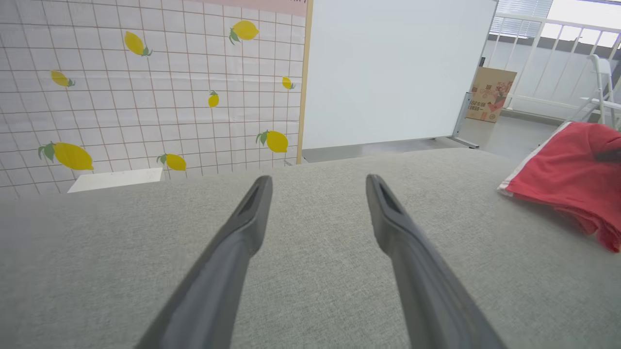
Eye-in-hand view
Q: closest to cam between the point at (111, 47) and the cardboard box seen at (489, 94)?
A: point at (111, 47)
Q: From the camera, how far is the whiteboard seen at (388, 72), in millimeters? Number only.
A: 1073
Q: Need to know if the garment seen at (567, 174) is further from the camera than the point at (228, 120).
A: no
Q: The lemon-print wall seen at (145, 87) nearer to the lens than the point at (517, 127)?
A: yes
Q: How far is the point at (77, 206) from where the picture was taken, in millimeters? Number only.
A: 235
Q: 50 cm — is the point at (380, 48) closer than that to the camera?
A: no
